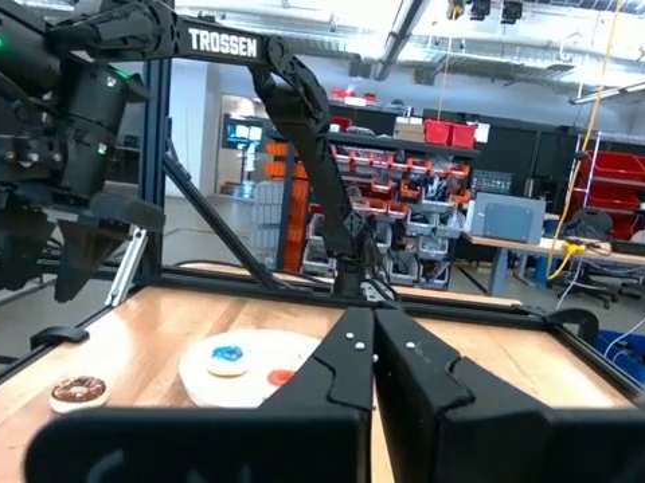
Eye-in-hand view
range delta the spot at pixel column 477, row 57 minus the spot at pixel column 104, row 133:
4.32m
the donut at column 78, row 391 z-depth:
0.42m
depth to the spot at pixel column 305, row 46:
4.93m
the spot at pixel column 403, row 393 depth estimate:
0.07m
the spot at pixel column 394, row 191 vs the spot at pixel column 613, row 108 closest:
the spot at pixel column 394, row 191
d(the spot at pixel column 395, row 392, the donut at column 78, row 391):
0.44m
